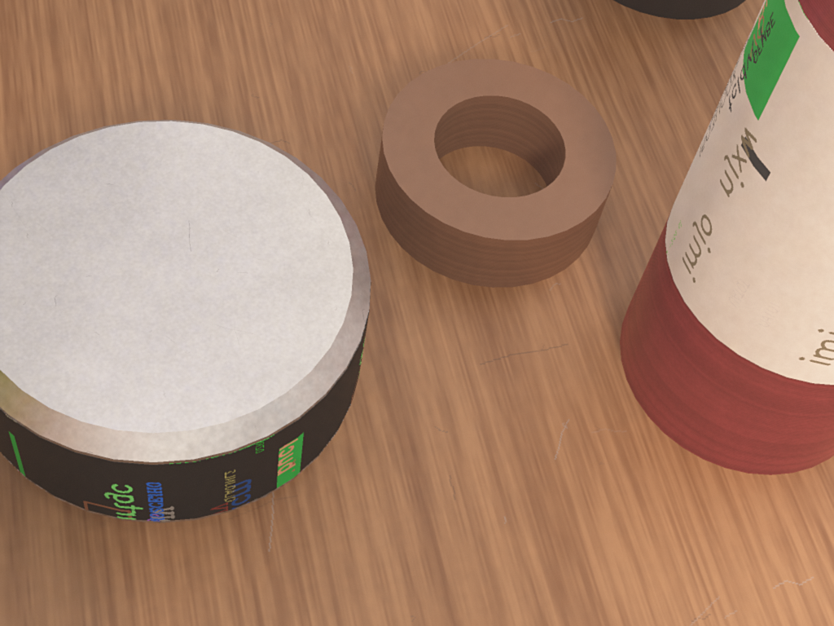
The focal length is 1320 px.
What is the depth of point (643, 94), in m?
0.359
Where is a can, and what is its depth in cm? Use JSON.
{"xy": [174, 319], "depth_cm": 26.1}
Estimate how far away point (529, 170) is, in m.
0.339
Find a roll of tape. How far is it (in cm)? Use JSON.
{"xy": [472, 219], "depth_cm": 30.4}
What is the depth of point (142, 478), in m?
0.253
